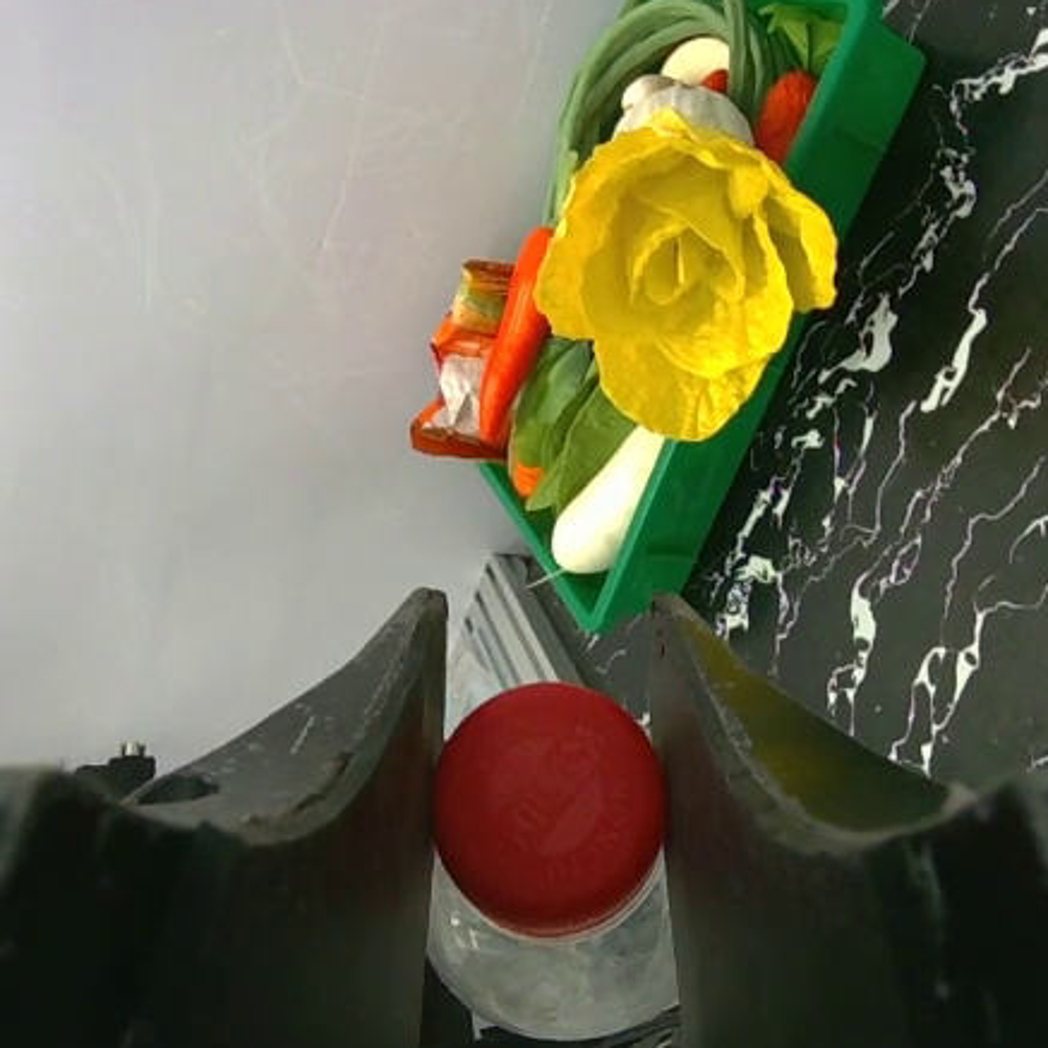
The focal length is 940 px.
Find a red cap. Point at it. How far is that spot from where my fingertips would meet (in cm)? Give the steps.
Where the fingertips would meet: at (554, 619), depth: about 14.9 cm
Red cap: at (547, 780), depth: about 11.8 cm
Ahead = object depth - fingertip depth = 11.8 - 14.9 = -3.1 cm
Right of the fingertips: about 0.0 cm
Down from the fingertips: about 1.6 cm
Straight-line distance = sqrt(ahead^2 + right^2 + down^2) = sqrt((-3.1)^2 + 0.0^2 + 1.6^2) = 3.5 cm
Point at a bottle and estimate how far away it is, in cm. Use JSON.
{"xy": [547, 917], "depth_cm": 11.3}
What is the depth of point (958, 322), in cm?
43.4
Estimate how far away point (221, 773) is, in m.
0.080
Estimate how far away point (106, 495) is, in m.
0.686
